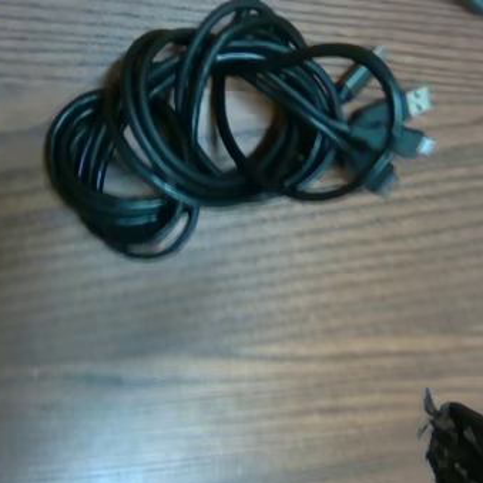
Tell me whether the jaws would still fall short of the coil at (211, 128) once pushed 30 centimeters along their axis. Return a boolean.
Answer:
False
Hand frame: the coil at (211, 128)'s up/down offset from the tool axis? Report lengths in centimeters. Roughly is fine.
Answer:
Approximately 3 centimeters up.
